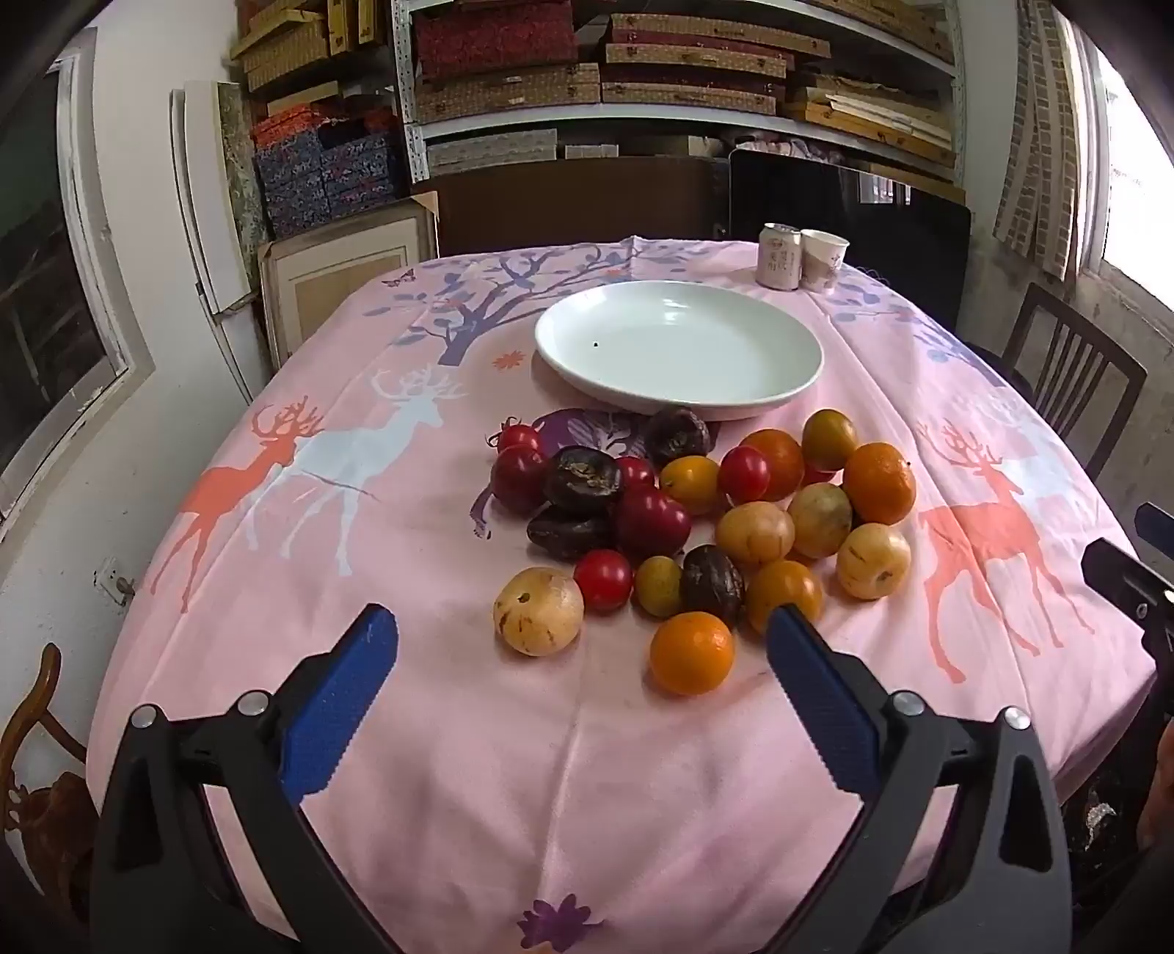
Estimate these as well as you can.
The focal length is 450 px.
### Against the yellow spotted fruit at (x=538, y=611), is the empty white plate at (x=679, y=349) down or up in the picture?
Up.

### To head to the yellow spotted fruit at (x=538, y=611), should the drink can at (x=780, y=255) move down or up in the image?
Down.

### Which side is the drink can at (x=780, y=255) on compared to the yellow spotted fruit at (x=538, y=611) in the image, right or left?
Right.

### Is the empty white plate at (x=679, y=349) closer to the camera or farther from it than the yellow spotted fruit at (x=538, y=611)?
Farther.

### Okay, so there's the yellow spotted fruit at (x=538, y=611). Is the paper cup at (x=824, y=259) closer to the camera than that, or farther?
Farther.

